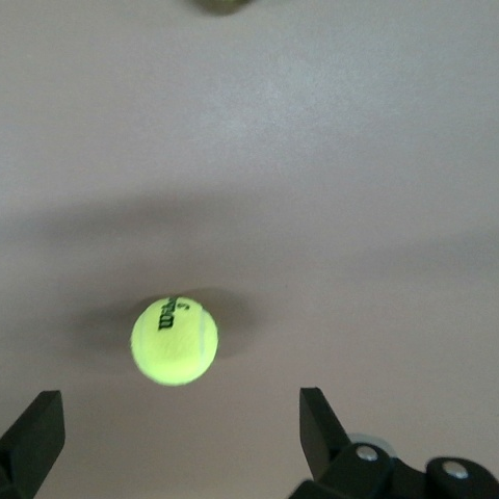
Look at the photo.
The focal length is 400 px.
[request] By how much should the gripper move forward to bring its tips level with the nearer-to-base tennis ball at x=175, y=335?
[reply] 0.126 metres
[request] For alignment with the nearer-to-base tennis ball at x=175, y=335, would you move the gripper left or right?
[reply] left
